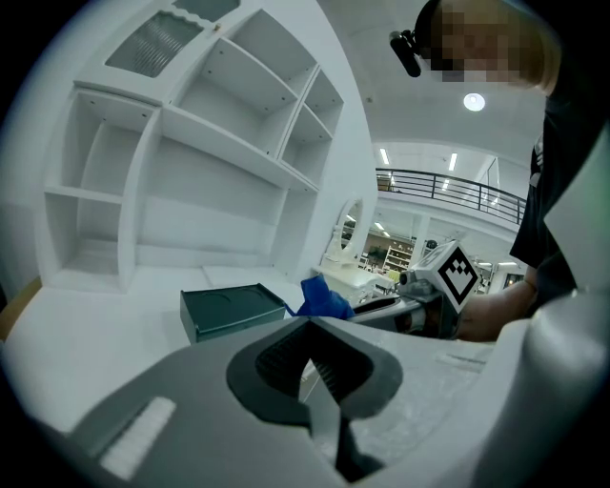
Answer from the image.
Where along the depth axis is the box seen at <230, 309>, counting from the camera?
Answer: 11.9 inches.
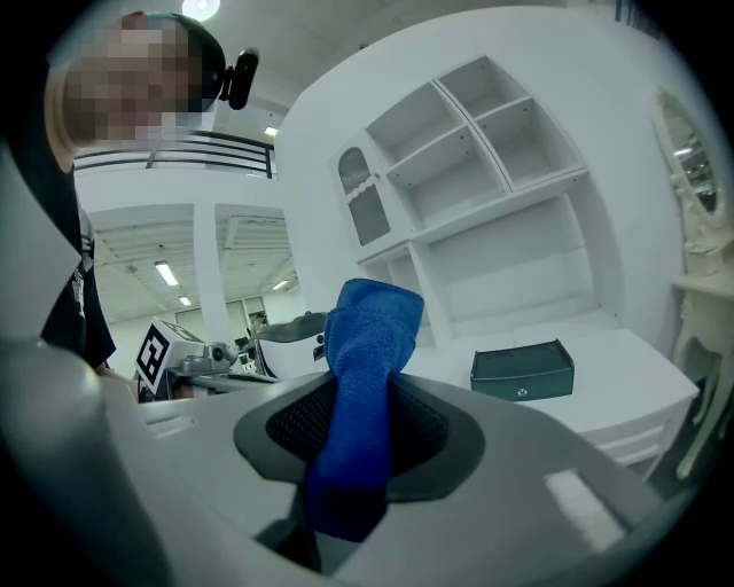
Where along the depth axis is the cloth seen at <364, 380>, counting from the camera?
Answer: 3.7 inches.
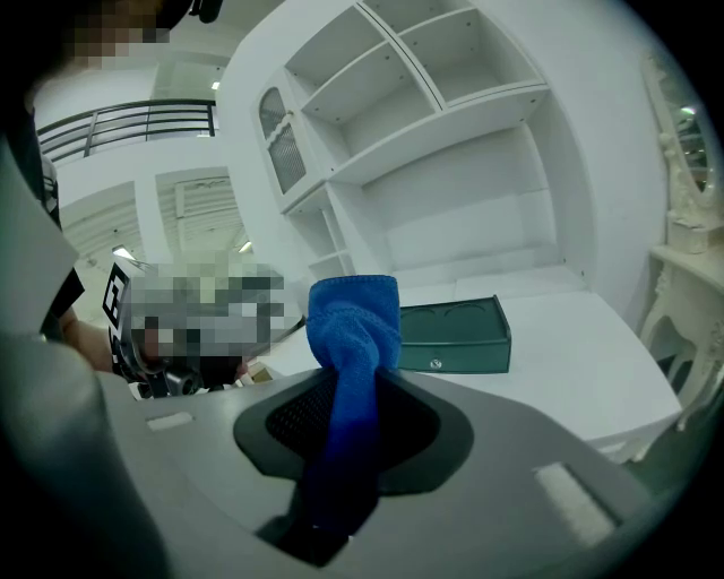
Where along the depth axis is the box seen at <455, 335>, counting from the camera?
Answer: 10.5 inches.
